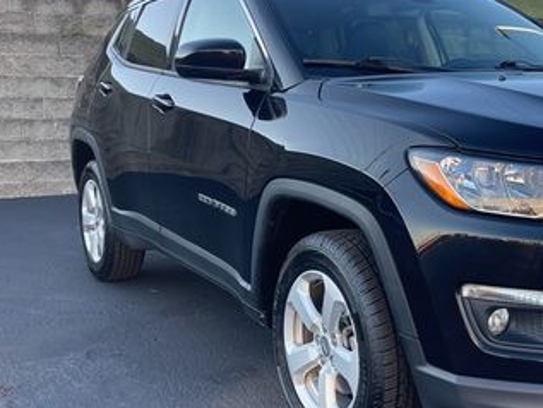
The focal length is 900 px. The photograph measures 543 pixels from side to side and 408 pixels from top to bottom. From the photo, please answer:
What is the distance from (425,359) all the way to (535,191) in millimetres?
585

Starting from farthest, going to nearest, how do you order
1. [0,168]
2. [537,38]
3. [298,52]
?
[0,168] > [537,38] > [298,52]

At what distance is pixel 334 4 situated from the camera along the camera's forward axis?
3.85 metres

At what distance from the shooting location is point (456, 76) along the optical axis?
10.8 ft

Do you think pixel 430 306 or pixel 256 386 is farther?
pixel 256 386

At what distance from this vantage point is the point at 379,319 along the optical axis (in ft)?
8.94

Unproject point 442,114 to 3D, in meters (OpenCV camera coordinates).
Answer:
(0.51, -0.27, 2.66)

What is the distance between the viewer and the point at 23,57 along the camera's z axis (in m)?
9.07

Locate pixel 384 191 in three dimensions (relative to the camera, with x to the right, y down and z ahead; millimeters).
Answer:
(337, -38, 2668)

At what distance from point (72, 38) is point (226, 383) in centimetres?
613

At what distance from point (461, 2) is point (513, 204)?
80.8 inches

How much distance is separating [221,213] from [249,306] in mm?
410

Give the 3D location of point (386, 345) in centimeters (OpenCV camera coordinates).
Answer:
(35, 43, 271)

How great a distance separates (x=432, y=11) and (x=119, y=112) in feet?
6.08

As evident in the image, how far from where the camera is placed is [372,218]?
8.90ft

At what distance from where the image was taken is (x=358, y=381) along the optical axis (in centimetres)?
283

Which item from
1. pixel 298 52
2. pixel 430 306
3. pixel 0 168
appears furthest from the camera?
pixel 0 168

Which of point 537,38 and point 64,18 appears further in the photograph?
point 64,18

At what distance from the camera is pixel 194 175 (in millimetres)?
3986

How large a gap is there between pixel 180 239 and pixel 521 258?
218 centimetres

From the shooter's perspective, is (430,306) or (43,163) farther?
(43,163)

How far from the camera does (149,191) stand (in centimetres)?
454

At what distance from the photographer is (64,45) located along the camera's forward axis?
30.3 ft
